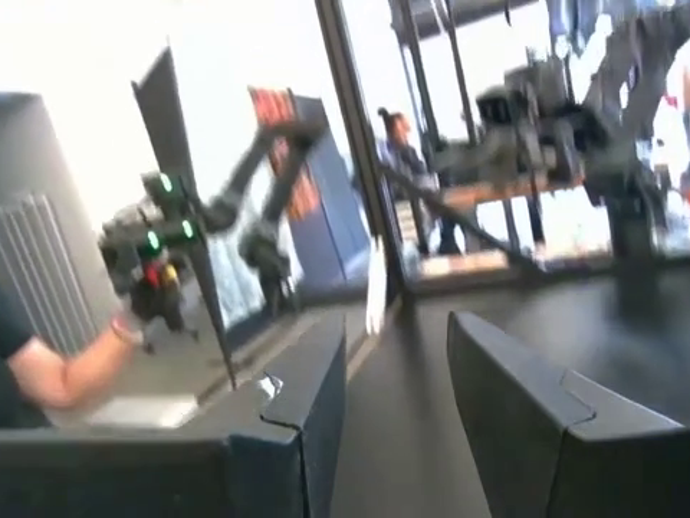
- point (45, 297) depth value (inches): 103.2
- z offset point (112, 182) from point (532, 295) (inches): 84.3
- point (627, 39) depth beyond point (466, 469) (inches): 10.1
